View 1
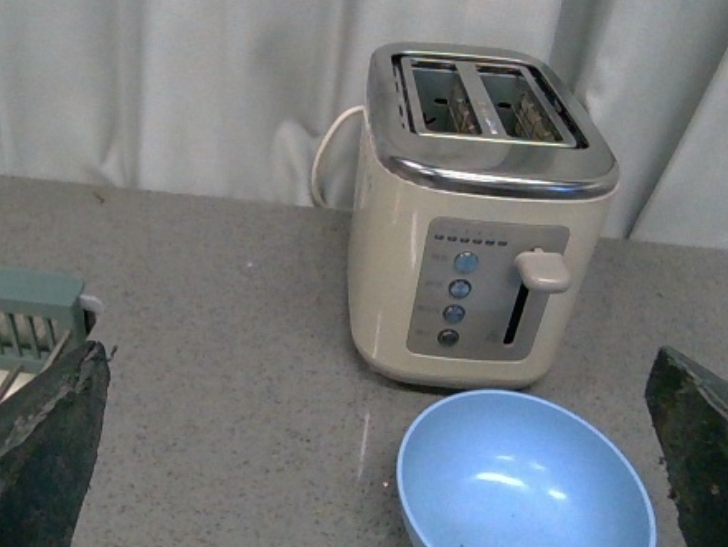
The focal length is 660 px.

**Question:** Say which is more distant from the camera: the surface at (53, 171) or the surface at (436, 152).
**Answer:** surface at (53, 171)

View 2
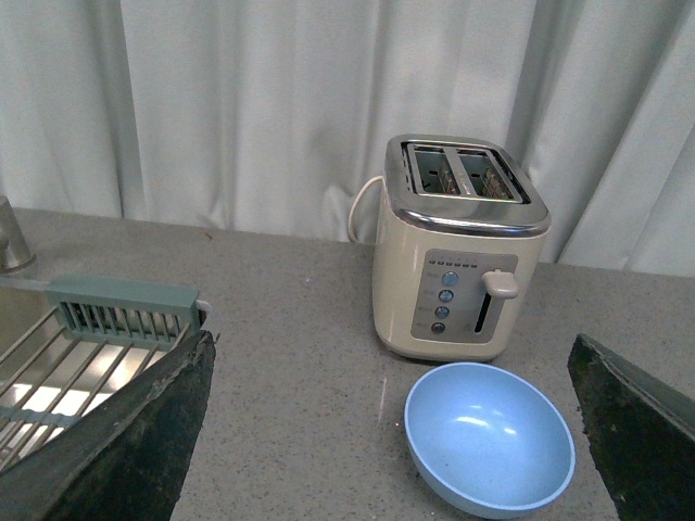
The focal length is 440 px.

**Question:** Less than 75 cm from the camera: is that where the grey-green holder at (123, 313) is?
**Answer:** Yes

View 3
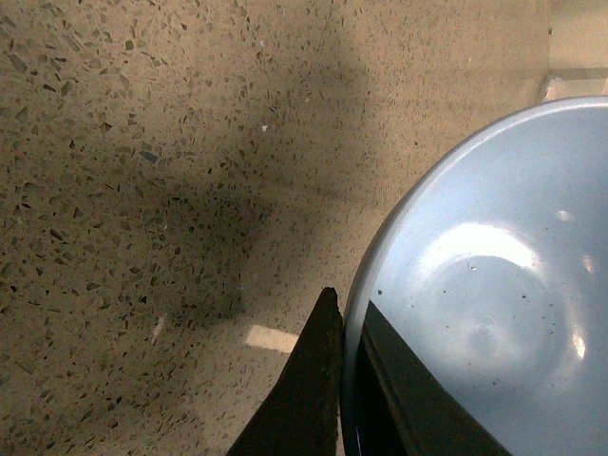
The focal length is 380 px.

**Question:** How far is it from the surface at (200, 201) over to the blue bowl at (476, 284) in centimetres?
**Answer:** 10.1

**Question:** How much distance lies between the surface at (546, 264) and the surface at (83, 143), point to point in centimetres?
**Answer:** 15.7

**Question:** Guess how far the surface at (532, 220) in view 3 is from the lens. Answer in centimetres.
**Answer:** 13.5

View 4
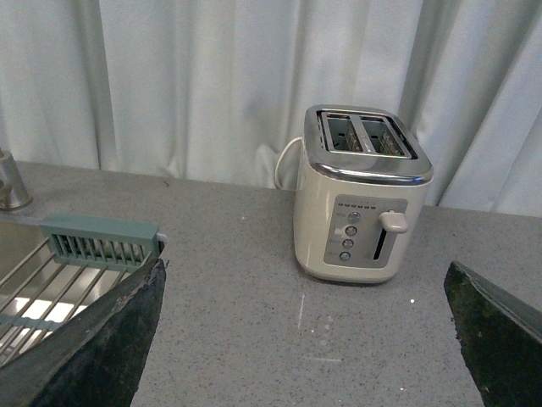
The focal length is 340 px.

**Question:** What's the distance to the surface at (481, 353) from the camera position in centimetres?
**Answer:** 8.3

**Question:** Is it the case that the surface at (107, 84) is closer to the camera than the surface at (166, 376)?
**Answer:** No

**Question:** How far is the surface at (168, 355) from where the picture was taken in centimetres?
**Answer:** 37.0

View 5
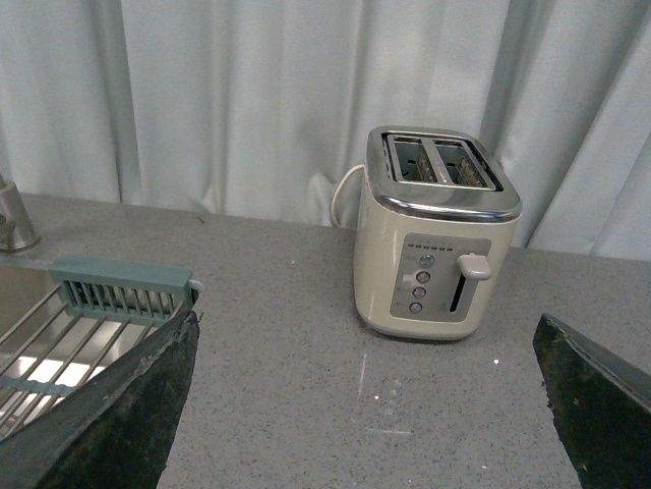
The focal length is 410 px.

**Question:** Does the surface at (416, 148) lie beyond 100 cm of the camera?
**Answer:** No

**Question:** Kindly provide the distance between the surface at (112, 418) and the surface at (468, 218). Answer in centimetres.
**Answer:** 35.5

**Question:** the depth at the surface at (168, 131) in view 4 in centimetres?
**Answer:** 64.7

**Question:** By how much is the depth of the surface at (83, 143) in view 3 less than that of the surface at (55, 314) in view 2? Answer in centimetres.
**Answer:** 42.7

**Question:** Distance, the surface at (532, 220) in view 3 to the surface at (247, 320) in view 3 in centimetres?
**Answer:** 11.3

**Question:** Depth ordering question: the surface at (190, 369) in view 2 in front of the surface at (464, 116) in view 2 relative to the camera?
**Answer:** Yes

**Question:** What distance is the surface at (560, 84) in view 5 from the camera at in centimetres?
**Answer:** 51.4

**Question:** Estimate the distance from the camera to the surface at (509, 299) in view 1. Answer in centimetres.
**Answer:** 42.4

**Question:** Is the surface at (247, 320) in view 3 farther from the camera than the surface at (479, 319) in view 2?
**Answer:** No

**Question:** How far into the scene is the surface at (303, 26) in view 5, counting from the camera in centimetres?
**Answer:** 52.1

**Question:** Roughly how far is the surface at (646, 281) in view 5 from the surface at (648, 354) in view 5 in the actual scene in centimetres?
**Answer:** 17.2

